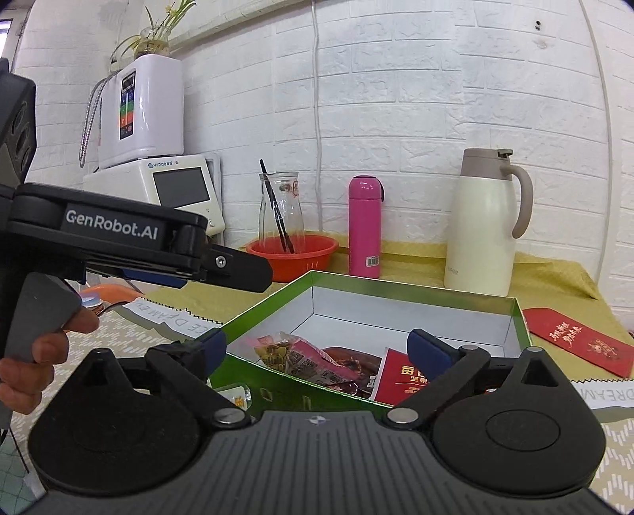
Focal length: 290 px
Prompt: Between point x=489, y=72 and point x=423, y=63, what's the distance (inches)? Just the number.
Response: 5.4

Prompt: please estimate depth for point x=489, y=72
(in inches) Just the number.
Response: 17.0

Prompt: Tell me the distance from the viewpoint to point x=212, y=230. (in inches) Just the number.
Response: 28.5

Prompt: How much distance lies between point x=542, y=112 and point x=483, y=249, point to point (inches)? Just the number.
Response: 12.8

Prompt: Report the depth difference of point x=483, y=249 with respect to point x=457, y=376. (in inches) Just the number.
Response: 14.2

Prompt: Estimate the distance that separates point x=212, y=230 and point x=155, y=195. (in inches) Just the number.
Response: 7.2

Prompt: In terms of depth, which comes first from the camera: point x=542, y=112 or point x=155, y=195?
Response: point x=542, y=112

